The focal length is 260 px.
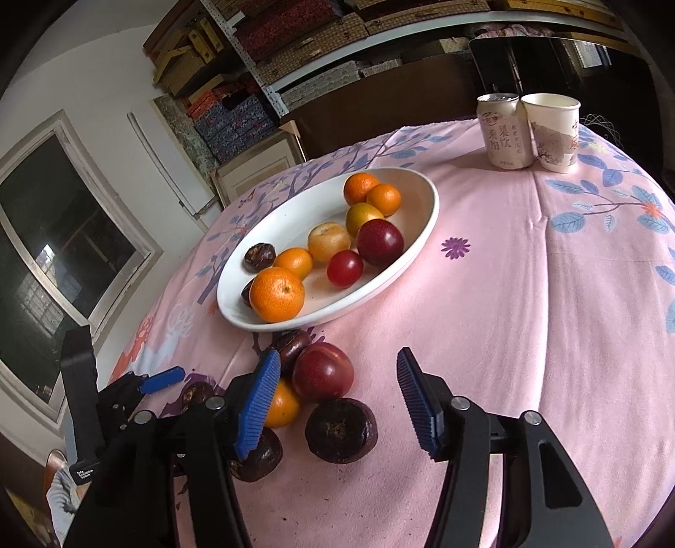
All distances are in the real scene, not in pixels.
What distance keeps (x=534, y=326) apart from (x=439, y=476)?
4.14 inches

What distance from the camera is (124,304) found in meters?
0.960

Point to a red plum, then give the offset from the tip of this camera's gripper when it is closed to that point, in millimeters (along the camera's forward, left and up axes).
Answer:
(323, 371), offset (16, 11, -12)

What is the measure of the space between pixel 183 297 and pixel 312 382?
36.2 cm

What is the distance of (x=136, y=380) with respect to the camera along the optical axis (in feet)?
0.679

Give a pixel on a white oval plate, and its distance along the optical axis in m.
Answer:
(416, 253), 0.177 m

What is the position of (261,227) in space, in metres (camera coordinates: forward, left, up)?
(0.351, 0.111, 0.085)

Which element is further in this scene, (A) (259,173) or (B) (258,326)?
(A) (259,173)

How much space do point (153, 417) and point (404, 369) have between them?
0.098 metres

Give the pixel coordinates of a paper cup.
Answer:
[553, 131]

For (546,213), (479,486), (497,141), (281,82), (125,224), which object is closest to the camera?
(479,486)

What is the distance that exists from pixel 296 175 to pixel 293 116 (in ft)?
2.481

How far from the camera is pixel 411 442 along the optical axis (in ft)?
0.403

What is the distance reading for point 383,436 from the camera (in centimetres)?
13.4

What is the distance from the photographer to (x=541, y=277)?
5.70 inches

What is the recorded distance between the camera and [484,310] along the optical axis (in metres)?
0.156

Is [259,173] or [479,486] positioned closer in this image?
[479,486]

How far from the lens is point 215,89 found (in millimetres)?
1087

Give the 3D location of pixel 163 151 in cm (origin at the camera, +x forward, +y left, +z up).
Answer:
(108.5, 101.3, 78.4)

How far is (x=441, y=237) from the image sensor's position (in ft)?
0.721

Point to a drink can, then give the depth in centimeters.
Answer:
(504, 131), 20.7 centimeters
